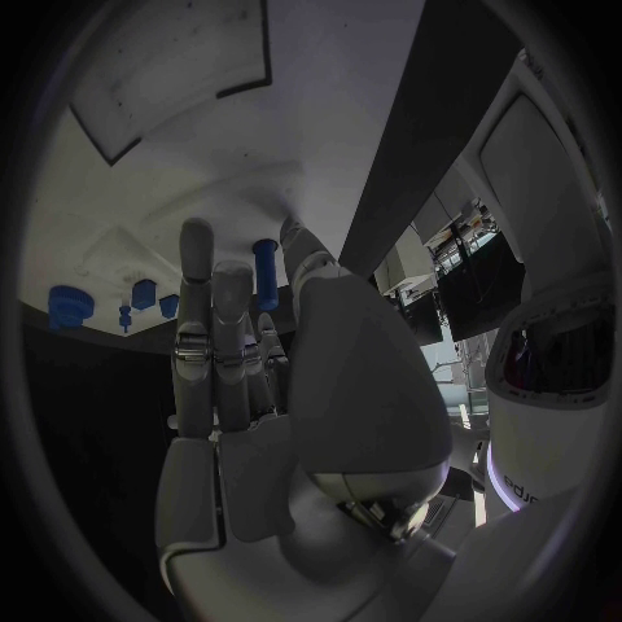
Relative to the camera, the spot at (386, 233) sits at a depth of 19 centimetres.
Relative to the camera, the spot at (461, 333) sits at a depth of 85 centimetres.
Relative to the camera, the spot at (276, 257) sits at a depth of 16 centimetres.
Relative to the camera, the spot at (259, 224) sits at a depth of 12 centimetres.
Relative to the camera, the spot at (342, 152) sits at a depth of 9 centimetres.
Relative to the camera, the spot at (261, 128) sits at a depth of 6 centimetres.
